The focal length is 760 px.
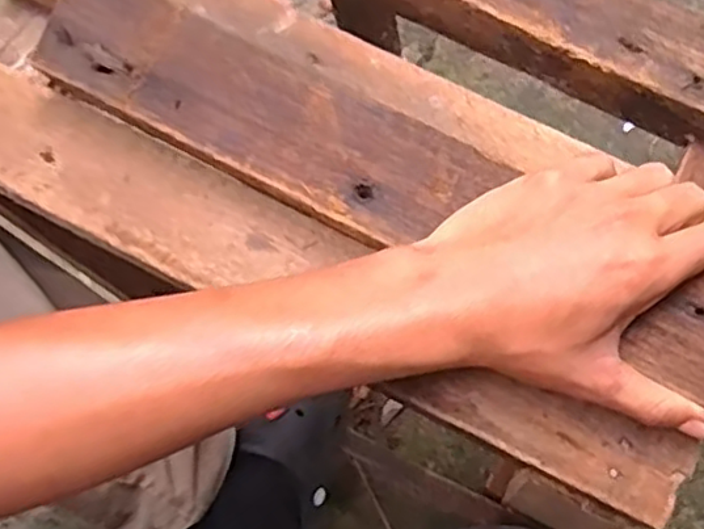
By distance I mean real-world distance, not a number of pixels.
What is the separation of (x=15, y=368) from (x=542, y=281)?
0.655ft

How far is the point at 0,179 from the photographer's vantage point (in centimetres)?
42.6

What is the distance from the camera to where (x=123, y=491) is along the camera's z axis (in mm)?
548

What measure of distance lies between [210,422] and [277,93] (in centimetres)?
16.1

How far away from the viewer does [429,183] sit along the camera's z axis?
13.97 inches

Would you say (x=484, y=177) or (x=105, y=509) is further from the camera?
(x=105, y=509)

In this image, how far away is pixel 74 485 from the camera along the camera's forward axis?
0.317 m

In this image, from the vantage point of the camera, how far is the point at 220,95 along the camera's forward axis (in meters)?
0.389

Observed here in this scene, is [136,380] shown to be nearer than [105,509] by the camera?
Yes

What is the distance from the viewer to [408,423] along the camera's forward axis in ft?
2.585

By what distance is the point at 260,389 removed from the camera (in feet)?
0.994

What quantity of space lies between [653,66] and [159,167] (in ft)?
0.886

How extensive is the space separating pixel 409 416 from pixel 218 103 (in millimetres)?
483

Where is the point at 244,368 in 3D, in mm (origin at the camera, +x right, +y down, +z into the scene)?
(-40, 40, 297)

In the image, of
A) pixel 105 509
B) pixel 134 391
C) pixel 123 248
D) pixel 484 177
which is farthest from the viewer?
pixel 105 509

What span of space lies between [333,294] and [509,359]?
0.076m

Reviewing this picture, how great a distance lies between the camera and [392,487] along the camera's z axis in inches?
30.08

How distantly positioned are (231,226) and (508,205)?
0.150 m

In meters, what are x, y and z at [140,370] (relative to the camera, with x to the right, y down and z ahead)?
(-0.078, 0.041, 0.299)

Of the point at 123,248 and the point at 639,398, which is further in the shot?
the point at 123,248

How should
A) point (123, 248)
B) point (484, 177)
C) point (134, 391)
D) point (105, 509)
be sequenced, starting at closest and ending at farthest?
point (134, 391), point (484, 177), point (123, 248), point (105, 509)

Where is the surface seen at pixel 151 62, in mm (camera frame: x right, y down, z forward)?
(-95, -97, 398)

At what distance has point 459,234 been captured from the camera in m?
0.320
